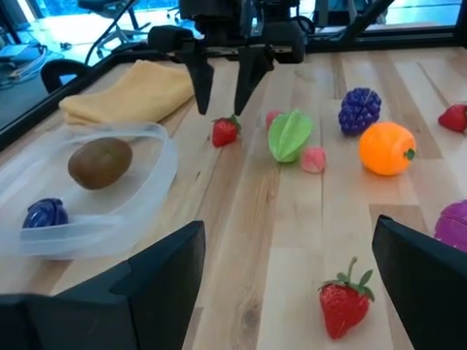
Which is safer from a crop that removes the top part of the photo, the brown kiwi or the tupperware? Answer in JSON. -> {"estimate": "the tupperware"}
If the tupperware were nudged away from the picture's centre line, which way would it travel, left or right? Answer in JSON. -> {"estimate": "left"}
Using the usual image convention with the origin at the top-left corner, which has a smaller row index: the brown kiwi or the tupperware? Answer in JSON. -> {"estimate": "the brown kiwi"}
Would you disagree or agree that, from the camera's view, the tupperware is not on the gripper's left? Answer in JSON. -> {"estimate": "disagree"}
After mirroring the image left-to-right, is the brown kiwi on the right or left side? Answer in JSON. -> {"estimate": "right"}
